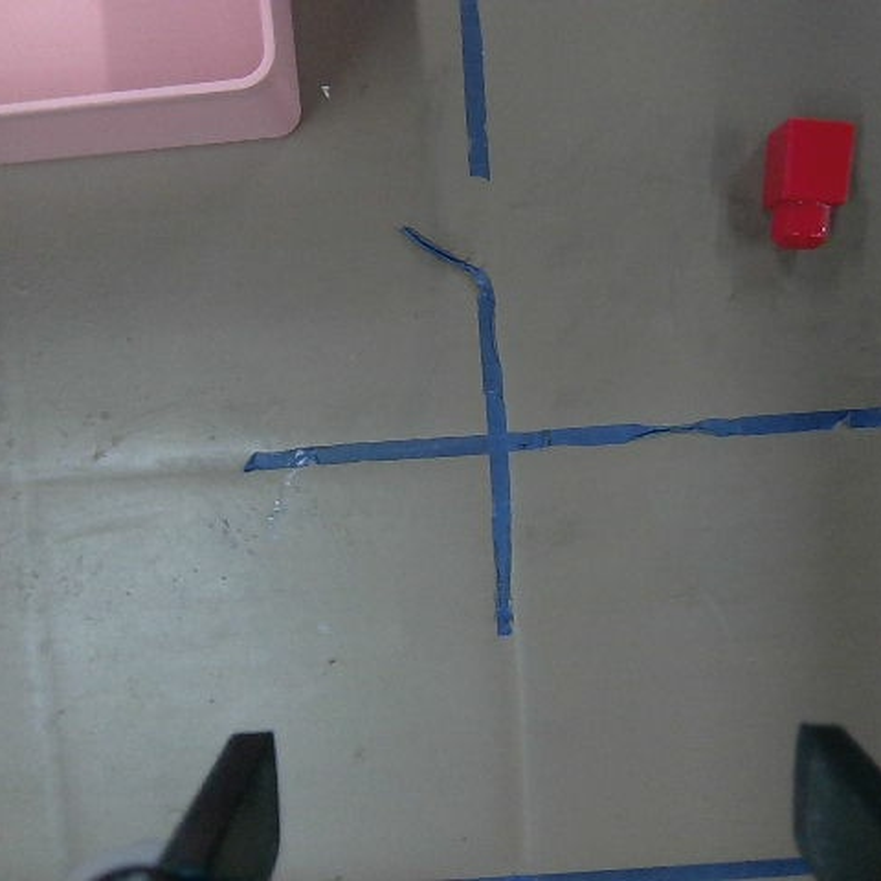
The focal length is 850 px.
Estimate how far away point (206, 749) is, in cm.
45.7
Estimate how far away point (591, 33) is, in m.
0.423
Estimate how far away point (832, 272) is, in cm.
43.4
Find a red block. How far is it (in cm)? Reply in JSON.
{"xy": [808, 151], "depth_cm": 39.8}
